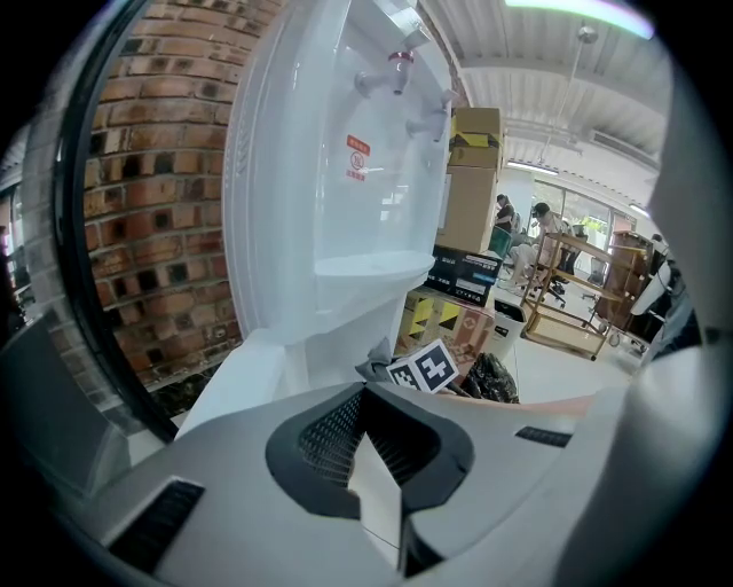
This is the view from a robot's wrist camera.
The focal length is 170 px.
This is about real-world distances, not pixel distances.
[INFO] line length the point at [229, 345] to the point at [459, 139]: 904 mm
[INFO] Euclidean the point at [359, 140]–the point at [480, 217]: 401 mm
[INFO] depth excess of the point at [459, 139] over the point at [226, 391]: 303 mm
